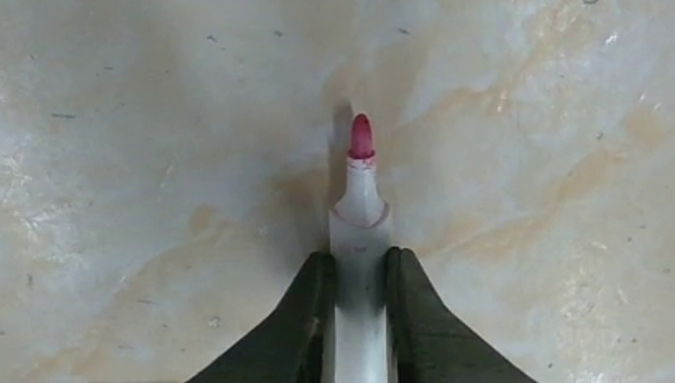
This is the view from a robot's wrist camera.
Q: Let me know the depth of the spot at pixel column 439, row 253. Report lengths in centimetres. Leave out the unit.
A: 14.8
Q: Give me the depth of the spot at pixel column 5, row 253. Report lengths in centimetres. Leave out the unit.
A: 13.3
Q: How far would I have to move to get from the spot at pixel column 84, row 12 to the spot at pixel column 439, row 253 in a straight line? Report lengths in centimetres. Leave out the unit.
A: 8.2
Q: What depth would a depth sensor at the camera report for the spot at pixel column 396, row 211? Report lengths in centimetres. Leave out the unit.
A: 14.1
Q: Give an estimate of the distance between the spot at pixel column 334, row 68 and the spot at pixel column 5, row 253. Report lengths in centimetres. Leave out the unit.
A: 7.0
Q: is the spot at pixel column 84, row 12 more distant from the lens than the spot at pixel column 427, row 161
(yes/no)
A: no
